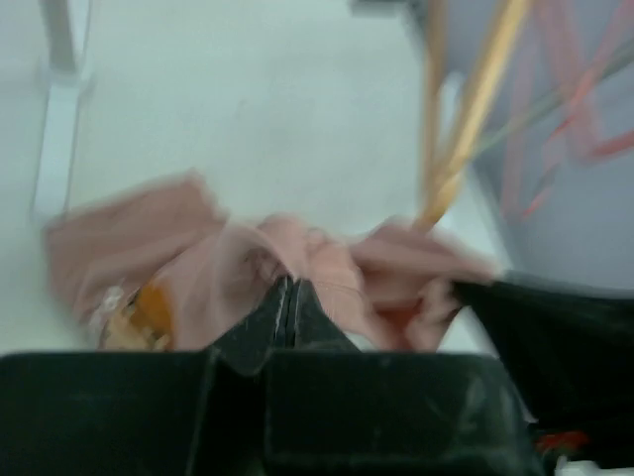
Input: Point (330, 76) to point (95, 92), how far in mm?
Output: 310 mm
Input: What is the depth value of point (95, 92) in mm?
Output: 450 mm
Input: In this image, which is closer: point (407, 165) or point (40, 128)?
Output: point (40, 128)
Input: Am I right that point (330, 76) is closer to the camera than point (270, 338), or not? True or false?
Output: false
Input: Give the range difference of point (529, 43) relative to point (179, 154). Give it in mm.
Output: 176 mm
Input: How far does point (270, 338) sit from point (407, 165) in mm?
Output: 539 mm
Input: What distance separates point (40, 128) from point (529, 43) in mm?
Output: 734 mm
